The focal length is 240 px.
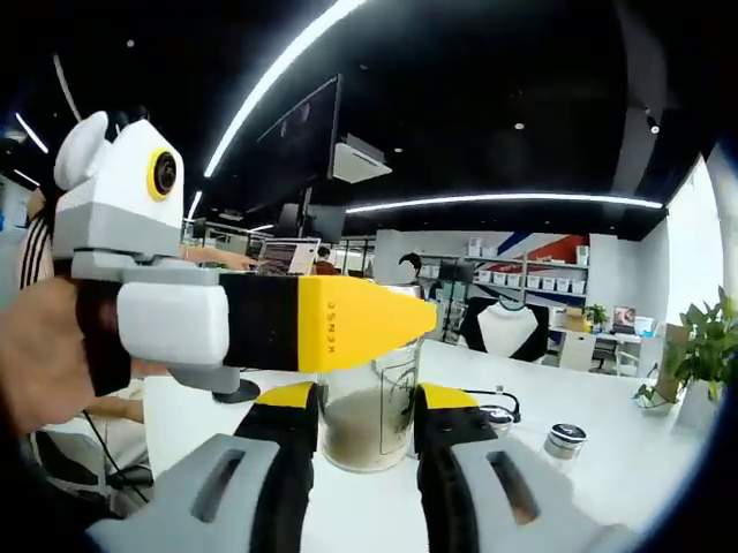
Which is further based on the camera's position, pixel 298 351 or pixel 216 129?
pixel 216 129

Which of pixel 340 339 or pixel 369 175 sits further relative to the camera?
pixel 369 175

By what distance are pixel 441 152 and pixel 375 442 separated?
11.797 feet

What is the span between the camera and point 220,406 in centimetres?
34.2

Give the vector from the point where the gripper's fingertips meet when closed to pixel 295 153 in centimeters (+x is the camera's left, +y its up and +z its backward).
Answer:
(22.3, 42.8, -52.6)

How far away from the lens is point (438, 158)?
3.161 metres

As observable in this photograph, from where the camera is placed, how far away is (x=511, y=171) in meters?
2.916

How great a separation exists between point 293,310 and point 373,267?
245.65 inches

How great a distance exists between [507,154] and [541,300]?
2.876m

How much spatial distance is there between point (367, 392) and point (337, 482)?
0.271m

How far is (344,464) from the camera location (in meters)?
0.088

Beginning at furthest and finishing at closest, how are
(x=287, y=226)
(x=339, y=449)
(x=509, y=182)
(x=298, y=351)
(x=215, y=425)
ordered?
(x=509, y=182)
(x=287, y=226)
(x=215, y=425)
(x=339, y=449)
(x=298, y=351)

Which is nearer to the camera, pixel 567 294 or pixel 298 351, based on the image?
pixel 298 351

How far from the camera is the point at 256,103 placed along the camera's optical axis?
5.870ft

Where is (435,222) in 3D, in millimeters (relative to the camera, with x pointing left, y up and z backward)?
(-1764, 1334, -5851)

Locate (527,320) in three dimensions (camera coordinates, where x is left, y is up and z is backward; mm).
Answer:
(-808, -225, -1000)

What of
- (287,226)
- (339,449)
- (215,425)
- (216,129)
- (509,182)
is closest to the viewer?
(339,449)

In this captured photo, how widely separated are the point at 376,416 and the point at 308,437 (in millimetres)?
31

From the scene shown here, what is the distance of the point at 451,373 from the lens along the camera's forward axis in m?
0.718

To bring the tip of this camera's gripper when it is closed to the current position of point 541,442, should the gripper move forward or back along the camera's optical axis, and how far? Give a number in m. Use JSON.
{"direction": "forward", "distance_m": 0.164}

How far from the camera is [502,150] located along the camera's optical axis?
2521 millimetres

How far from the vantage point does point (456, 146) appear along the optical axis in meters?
2.768

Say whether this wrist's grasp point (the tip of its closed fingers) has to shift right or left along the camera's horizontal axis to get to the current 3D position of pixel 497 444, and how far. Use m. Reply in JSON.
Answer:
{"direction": "right", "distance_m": 0.028}

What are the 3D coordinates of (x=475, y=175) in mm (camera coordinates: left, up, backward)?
(-1770, 1608, -3376)

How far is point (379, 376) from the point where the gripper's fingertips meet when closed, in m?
0.041

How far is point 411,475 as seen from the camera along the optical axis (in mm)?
258

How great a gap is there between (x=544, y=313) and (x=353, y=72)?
8.411ft
